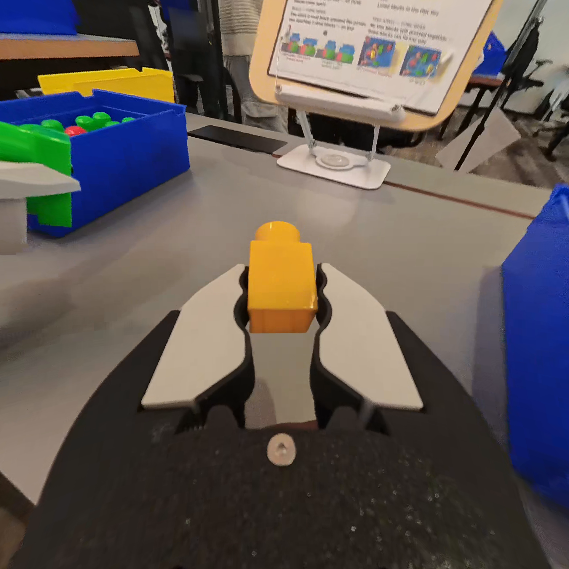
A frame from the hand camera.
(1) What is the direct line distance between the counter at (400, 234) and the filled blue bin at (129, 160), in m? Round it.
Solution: 0.42 m.
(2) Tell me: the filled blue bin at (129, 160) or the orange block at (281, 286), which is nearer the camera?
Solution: The orange block.
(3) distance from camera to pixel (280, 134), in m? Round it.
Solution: 0.67 m.
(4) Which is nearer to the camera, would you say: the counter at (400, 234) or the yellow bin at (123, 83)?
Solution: The counter.
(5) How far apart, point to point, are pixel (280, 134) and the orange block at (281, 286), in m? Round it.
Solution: 0.70 m.
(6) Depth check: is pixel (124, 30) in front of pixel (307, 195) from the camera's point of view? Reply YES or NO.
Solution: NO.
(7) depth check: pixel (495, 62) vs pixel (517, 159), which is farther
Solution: Pixel (517, 159).
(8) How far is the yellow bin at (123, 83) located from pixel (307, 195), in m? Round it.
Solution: 0.53 m.
